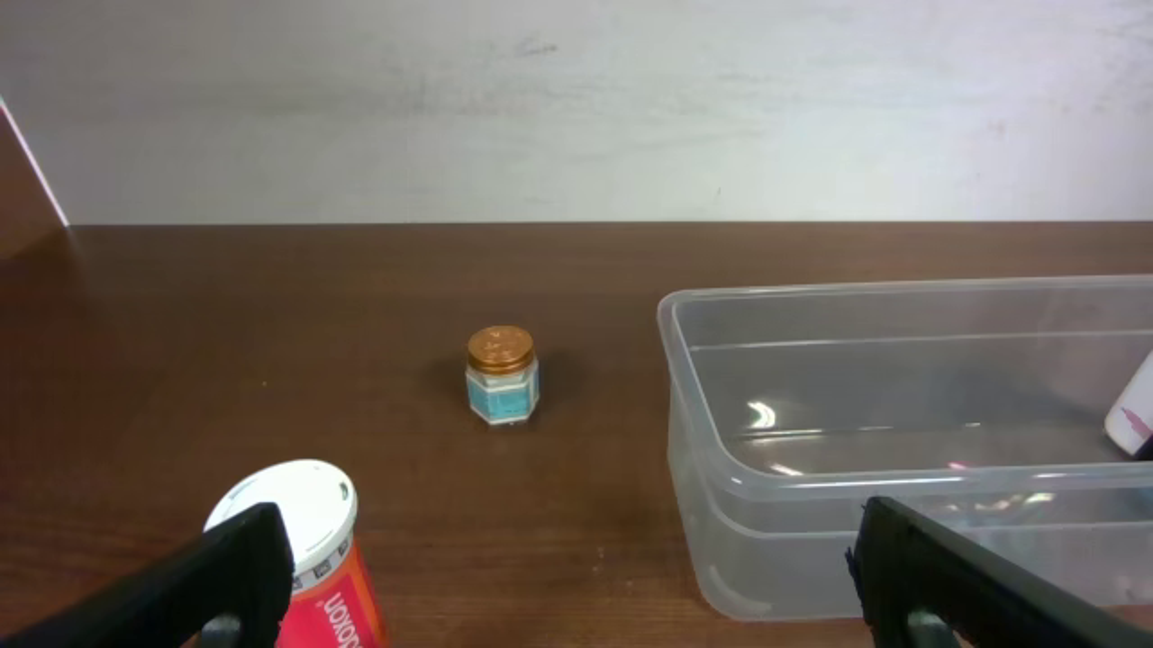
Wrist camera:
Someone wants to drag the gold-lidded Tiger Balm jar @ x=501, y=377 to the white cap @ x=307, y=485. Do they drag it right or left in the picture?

left

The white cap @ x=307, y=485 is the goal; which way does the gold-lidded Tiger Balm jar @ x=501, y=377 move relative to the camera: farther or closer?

closer

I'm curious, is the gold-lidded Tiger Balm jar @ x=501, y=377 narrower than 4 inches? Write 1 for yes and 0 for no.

1

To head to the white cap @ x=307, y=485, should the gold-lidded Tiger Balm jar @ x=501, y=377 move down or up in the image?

down

